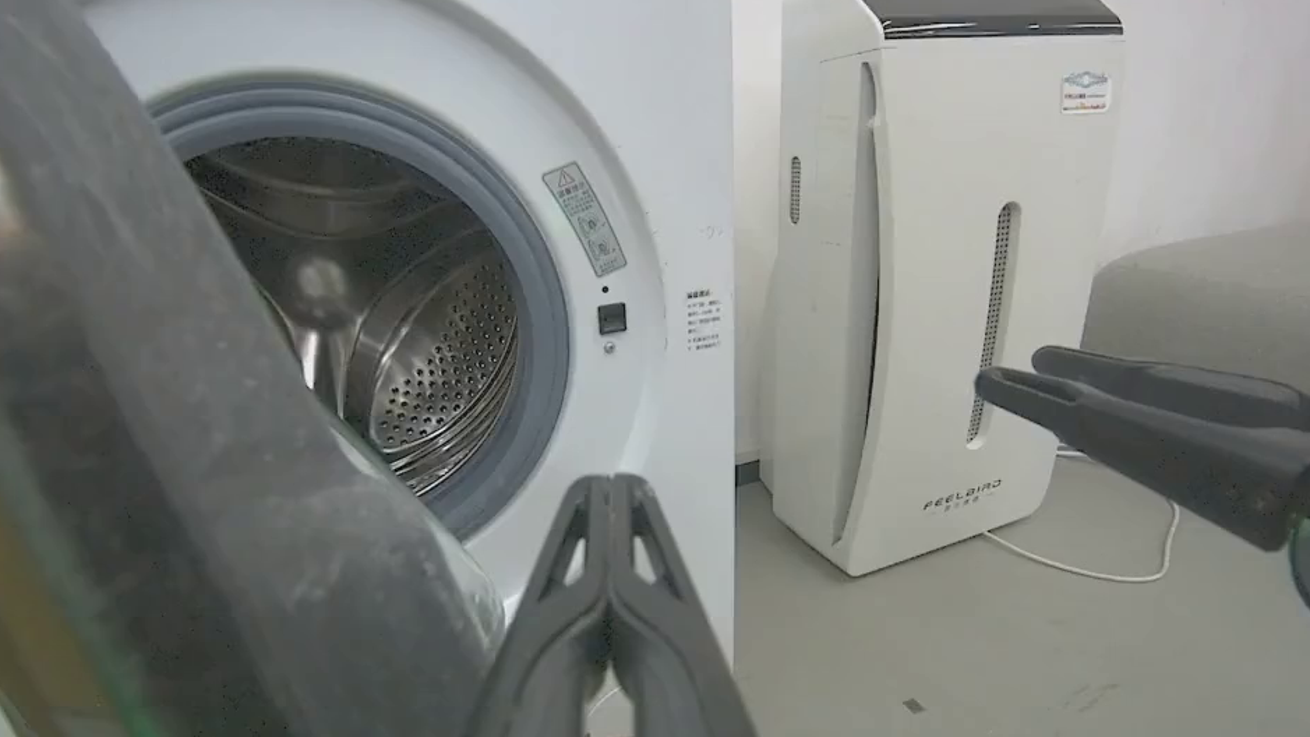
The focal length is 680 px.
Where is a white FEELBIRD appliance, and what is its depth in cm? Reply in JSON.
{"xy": [936, 250], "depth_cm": 77.1}
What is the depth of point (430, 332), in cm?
82.9
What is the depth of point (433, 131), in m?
0.418
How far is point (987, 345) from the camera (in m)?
0.858
